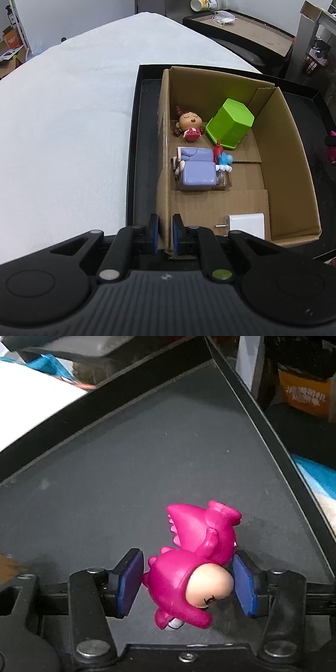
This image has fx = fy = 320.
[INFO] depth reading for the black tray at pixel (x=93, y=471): 24.8 centimeters
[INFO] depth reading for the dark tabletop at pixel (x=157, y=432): 23.6 centimeters
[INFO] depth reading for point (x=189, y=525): 13.3 centimeters
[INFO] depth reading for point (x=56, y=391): 31.6 centimeters
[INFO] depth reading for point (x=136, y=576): 12.0 centimeters
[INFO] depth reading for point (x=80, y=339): 38.2 centimeters
